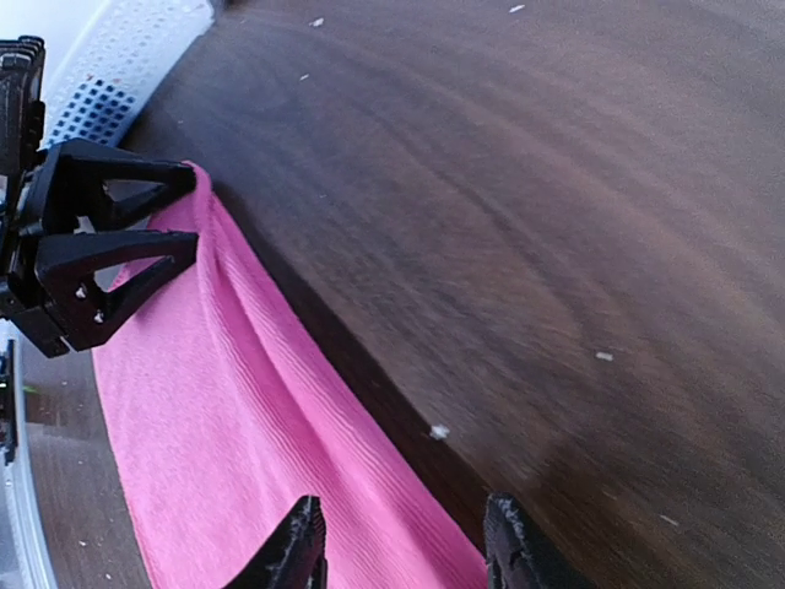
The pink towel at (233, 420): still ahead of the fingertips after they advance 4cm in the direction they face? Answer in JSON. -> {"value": true}
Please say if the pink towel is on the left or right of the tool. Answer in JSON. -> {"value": "left"}
